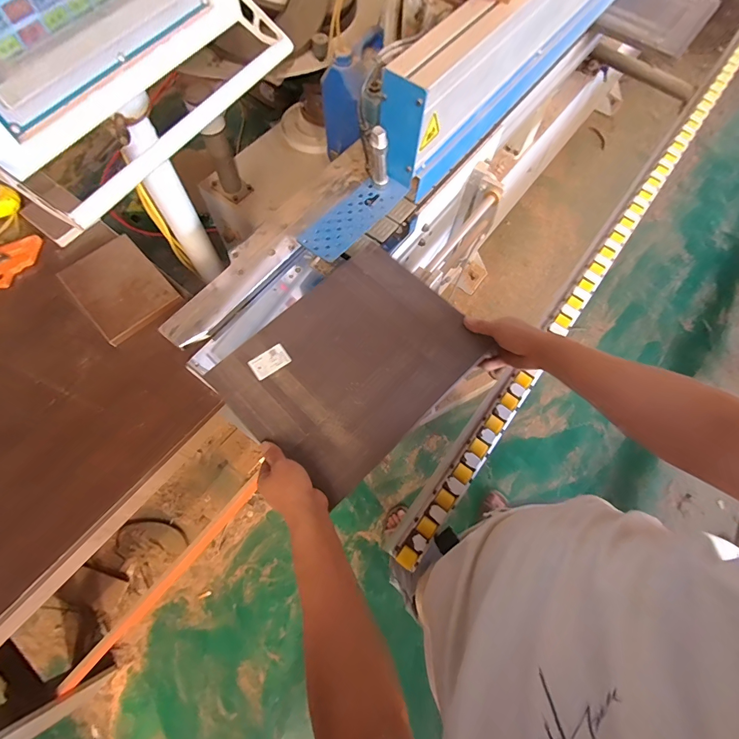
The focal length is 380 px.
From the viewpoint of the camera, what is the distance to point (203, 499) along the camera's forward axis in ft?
4.485

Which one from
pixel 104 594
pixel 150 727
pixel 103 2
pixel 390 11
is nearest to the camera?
pixel 103 2

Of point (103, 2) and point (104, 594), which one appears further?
point (104, 594)

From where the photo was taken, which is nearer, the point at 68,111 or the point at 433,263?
the point at 68,111

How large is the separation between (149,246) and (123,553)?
1058 mm

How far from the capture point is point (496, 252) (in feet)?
5.886

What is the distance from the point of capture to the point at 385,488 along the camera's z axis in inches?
55.70

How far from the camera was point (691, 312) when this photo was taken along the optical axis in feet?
5.733

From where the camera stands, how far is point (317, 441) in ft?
1.901

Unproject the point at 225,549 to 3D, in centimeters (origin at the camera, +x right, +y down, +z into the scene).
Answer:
(-49.3, 61.5, 130.7)

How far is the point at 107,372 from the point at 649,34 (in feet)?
4.980

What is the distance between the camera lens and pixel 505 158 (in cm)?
126.6

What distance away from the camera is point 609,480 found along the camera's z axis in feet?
4.765

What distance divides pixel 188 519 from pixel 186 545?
3.26 inches

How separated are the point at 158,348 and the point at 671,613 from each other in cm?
72.8

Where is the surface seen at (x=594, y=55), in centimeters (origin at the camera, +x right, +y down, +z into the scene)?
(81.3, -113.4, 137.9)

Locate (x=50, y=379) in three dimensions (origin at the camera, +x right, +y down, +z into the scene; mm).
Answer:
(-540, 17, 646)

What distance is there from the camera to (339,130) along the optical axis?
38.58 inches

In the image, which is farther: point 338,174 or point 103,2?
point 338,174

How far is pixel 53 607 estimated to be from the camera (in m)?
1.217

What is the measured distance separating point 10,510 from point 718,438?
3.017 feet

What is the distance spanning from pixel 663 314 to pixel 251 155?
1.835 metres

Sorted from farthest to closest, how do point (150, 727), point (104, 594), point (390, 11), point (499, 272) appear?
point (499, 272), point (104, 594), point (150, 727), point (390, 11)
